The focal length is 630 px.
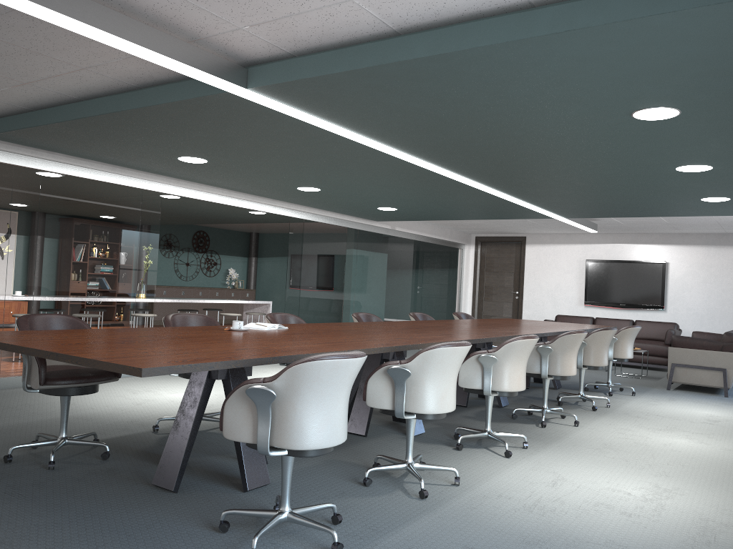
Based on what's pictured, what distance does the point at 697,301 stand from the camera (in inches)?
408

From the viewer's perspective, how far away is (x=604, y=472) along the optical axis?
12.2 feet

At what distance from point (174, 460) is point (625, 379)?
680 cm

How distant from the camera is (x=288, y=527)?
2.62 metres

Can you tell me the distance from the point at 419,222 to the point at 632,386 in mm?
4566

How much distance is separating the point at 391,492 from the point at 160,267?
11.5 meters

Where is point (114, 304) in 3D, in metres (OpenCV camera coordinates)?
(-2.44, 0.29, 6.15)

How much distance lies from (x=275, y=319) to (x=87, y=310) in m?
2.08

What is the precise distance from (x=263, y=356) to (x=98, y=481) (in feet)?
3.98

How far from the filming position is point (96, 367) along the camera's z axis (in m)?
2.20

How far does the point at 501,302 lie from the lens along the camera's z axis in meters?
12.3

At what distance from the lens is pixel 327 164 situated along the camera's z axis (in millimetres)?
5350

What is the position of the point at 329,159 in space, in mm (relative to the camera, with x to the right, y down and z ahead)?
(-298, -935, 5134)

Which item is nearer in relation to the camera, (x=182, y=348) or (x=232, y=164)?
(x=182, y=348)

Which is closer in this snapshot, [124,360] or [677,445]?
[124,360]

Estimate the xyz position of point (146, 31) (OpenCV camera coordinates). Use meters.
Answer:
(-0.99, -1.10, 2.86)

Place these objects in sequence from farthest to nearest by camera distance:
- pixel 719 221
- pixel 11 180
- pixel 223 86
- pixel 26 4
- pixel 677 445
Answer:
pixel 719 221 > pixel 11 180 > pixel 677 445 > pixel 223 86 > pixel 26 4

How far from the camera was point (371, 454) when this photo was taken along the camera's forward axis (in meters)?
3.83

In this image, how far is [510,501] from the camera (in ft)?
10.2

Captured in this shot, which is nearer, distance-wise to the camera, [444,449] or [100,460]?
[100,460]

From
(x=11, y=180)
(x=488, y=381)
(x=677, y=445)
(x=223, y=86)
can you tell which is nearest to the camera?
(x=223, y=86)

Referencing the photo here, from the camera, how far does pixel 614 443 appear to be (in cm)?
450

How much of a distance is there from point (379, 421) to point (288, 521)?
2.36 metres
